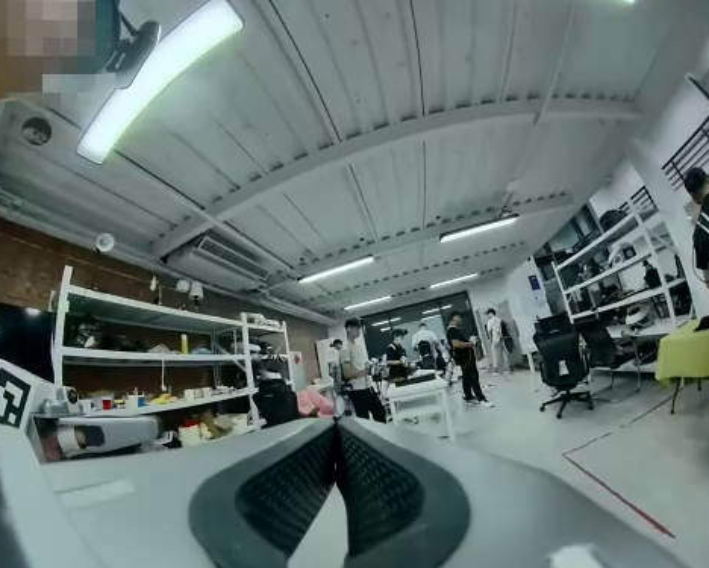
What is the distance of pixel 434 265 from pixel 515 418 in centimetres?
356.1

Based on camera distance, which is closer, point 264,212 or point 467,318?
point 264,212

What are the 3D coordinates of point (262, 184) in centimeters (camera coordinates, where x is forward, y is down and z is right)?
(196.5, -93.6, -82.9)

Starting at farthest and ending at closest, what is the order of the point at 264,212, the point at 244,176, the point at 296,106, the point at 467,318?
the point at 467,318 → the point at 264,212 → the point at 244,176 → the point at 296,106

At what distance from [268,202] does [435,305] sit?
438.3cm

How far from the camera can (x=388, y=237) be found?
3642 millimetres

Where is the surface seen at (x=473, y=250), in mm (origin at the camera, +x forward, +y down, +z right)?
(4733, -754, 2574)

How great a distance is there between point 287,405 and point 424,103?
10.103 feet

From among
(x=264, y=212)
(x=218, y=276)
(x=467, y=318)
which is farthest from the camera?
(x=467, y=318)

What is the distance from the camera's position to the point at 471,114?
1.63 metres

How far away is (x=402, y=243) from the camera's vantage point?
3.60 meters

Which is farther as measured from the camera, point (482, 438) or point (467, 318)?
point (467, 318)

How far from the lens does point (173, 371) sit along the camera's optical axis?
7.013ft

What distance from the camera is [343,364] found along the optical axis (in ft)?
8.29

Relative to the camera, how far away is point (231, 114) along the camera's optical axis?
1377 mm

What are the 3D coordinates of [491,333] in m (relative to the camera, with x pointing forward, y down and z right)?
(4.967, 1.127, 3.275)

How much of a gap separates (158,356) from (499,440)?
3.43 meters

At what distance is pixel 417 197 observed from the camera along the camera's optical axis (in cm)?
285.2

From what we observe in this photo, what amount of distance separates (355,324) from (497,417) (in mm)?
2291

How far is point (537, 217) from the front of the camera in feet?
11.94

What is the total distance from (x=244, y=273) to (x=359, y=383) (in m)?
2.19

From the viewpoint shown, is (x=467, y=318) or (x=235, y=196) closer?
(x=235, y=196)

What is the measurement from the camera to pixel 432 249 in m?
4.30
